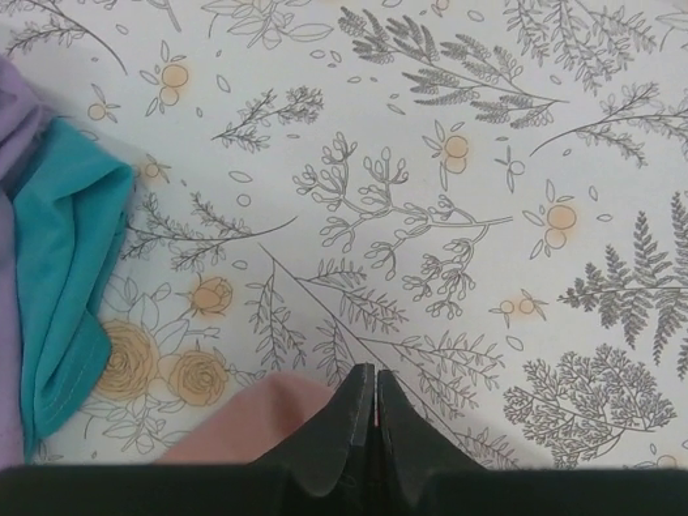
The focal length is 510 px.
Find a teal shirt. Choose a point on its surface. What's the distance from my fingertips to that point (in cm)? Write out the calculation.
Where the fingertips would meet: at (372, 380), depth ≈ 14.9 cm
Teal shirt: at (69, 201), depth ≈ 21.9 cm
Forward = object depth - fingertip depth = 21.9 - 14.9 = 7.0 cm
Right of the fingertips ≈ -13.2 cm
Down from the fingertips ≈ -6.8 cm
Distance = √(forward² + right² + down²) = √(7.0² + (-13.2)² + (-6.8)²) = 16.4 cm
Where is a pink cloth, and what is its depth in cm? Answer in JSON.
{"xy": [266, 412], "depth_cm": 23.3}
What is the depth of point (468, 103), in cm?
23.4
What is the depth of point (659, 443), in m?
0.229
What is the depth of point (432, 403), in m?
0.236
